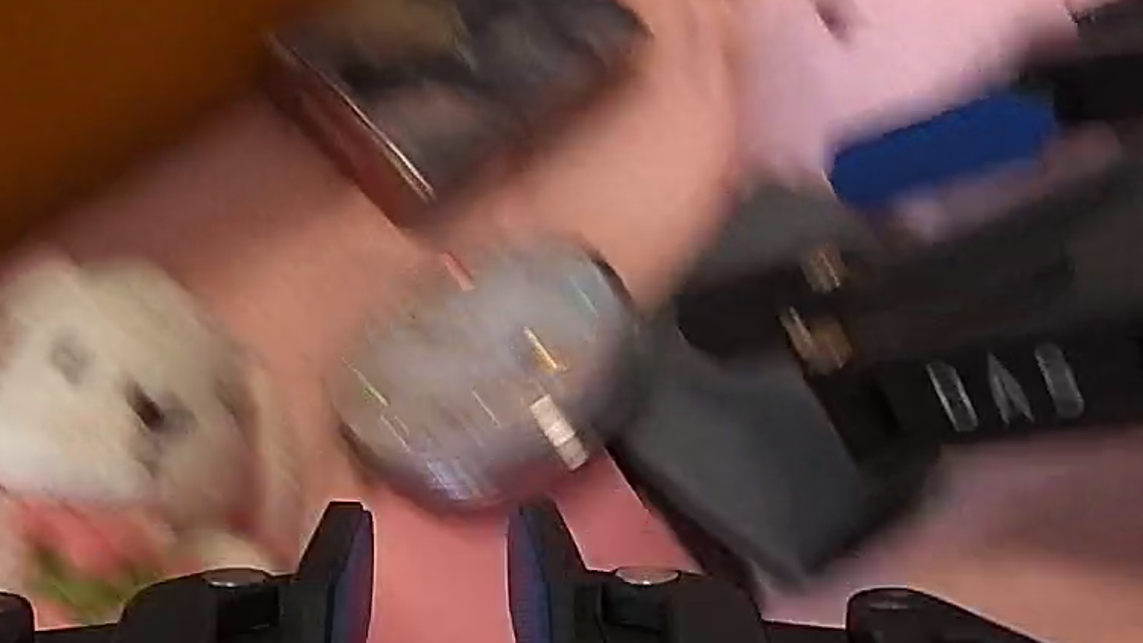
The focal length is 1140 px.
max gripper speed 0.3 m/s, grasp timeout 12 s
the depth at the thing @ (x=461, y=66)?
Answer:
Approximately 28.6 cm.
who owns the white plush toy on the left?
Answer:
Can't tell who owns it from the photo.
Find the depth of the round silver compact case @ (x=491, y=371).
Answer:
Close to 24.4 cm.
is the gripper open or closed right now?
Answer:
It's open, with a clear gap between the two jaws.
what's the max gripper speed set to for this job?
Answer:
Max gripper speed is set to 0.3 m/s.
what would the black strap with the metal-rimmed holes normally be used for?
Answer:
fastening something, like a belt or strap
